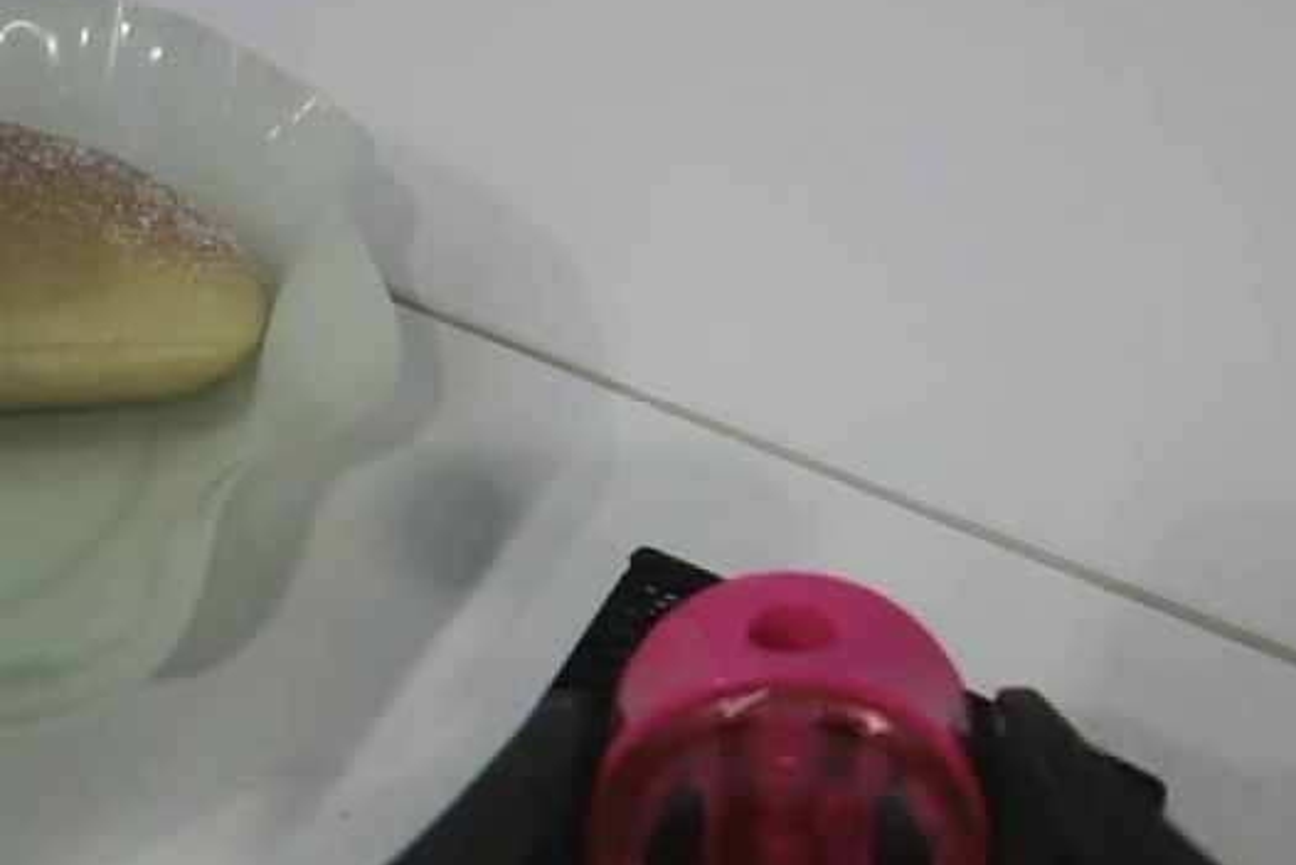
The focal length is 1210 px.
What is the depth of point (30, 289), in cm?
24.8
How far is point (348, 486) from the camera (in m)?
0.288
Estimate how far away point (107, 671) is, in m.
0.219
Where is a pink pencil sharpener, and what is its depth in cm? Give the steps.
Position in the image: (789, 792)
Endpoints: (598, 783), (982, 791)
Size in pixels = sqrt((982 - 598)**2 + (791 - 783)**2) = 384 px
Physical size ~ 3.2 cm
Distance = focal length * physical size / size in pixels = 1210 * 3.2 / 384 = 10.1 cm
